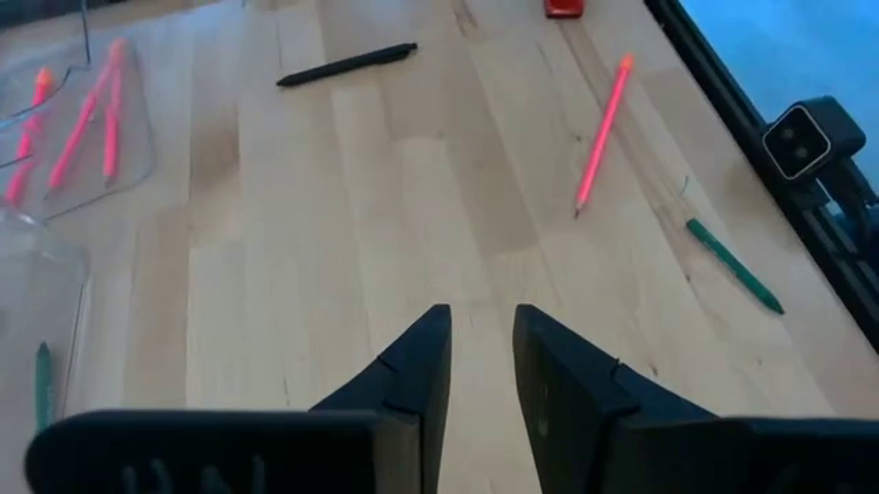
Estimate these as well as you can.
Input: After a vertical cut through the gripper's center, which piece, left or right, should I keep to hold on to the pink pencil seen at (591,172)?
(A) right
(B) left
Output: (A) right
Input: A gripper heading camera-left to come level with the pink pencil seen at (591,172) halts here. Which error is this, overshot or stopped short?
(A) stopped short
(B) overshot
Output: (B) overshot
Input: Is the gripper's left side, from the camera's view, the side facing the black pen seen at (392,54)?
(A) yes
(B) no
Output: (A) yes
